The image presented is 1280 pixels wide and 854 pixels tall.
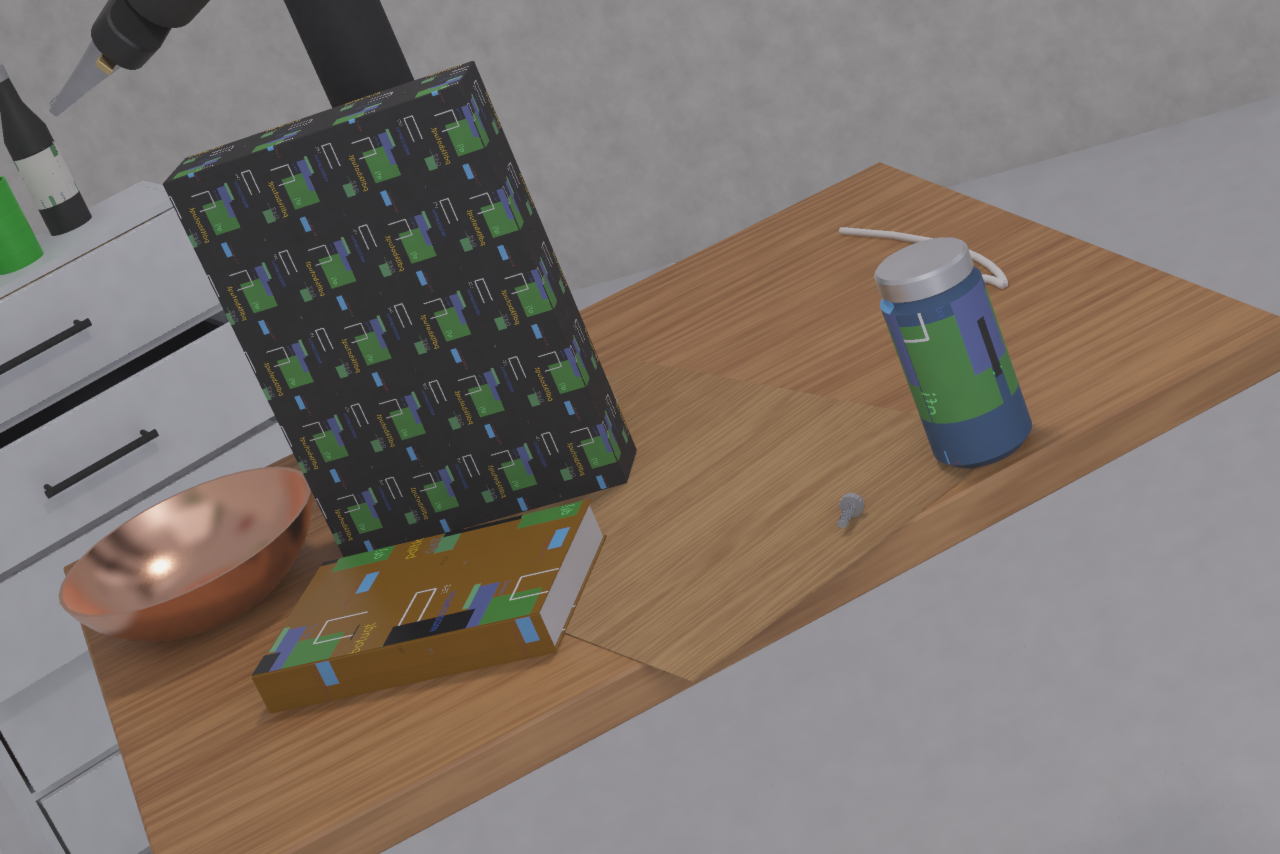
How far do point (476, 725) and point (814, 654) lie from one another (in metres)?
1.745

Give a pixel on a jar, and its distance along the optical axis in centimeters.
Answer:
(952, 353), 130.0 centimeters

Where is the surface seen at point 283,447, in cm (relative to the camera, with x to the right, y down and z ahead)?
(-48.3, 2.8, 312.8)

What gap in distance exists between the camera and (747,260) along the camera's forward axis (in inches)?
70.43

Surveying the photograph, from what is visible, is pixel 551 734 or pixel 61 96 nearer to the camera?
pixel 551 734

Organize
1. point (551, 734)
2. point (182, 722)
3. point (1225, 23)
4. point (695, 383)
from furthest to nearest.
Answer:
point (1225, 23) > point (695, 383) > point (182, 722) > point (551, 734)

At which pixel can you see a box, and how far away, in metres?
[405, 313], 1.464 metres

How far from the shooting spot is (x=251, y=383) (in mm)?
3077

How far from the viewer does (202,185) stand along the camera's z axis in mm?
1443

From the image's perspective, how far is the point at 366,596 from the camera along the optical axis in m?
1.423

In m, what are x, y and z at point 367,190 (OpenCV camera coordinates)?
(-0.169, -0.146, 1.430)

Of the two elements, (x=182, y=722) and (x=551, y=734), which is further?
(x=182, y=722)

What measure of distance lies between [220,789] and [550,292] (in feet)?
1.205

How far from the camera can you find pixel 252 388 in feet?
10.102

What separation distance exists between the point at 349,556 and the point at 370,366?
12.3cm

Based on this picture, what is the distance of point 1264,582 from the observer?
275.9 centimetres

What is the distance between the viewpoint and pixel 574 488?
1505 millimetres

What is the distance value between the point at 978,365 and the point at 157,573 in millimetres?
631

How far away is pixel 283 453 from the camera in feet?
10.269
